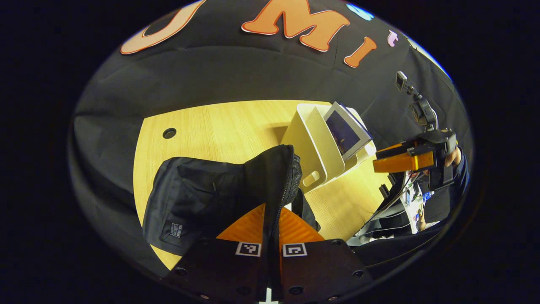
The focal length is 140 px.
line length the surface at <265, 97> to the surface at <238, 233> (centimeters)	66.6
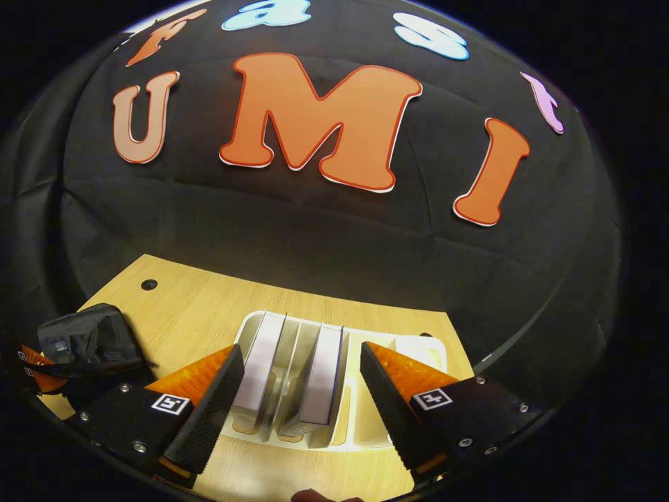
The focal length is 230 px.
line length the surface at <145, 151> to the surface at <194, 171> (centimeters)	16.8
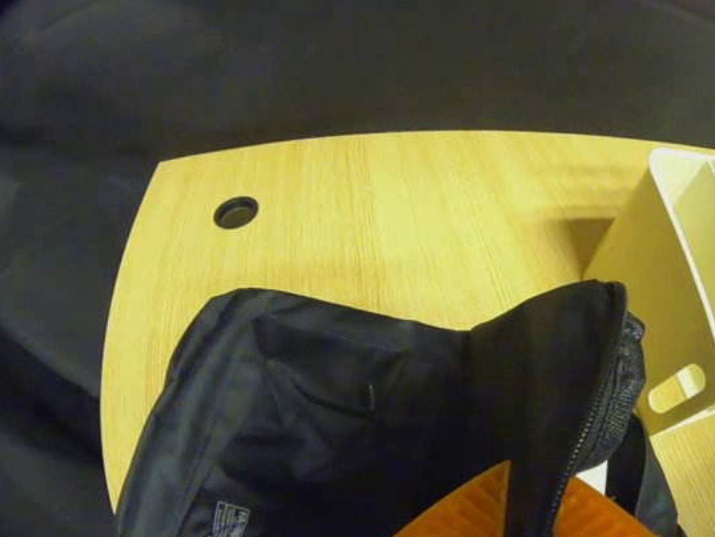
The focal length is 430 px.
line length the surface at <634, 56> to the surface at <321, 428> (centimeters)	62.9
